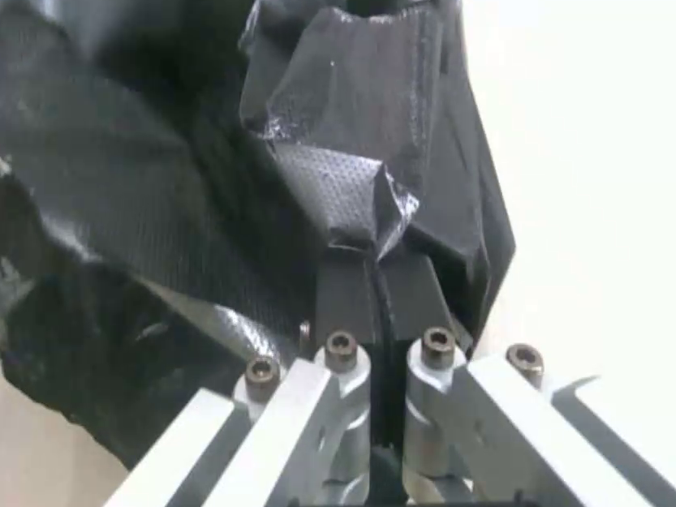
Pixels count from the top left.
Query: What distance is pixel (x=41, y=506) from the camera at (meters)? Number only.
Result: 0.37
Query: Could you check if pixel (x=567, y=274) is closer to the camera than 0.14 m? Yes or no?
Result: No
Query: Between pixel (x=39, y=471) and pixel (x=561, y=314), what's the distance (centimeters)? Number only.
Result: 47
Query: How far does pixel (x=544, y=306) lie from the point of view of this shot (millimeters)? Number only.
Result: 275
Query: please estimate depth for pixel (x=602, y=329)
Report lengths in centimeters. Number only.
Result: 27
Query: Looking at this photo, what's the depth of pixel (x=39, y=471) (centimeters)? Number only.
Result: 37
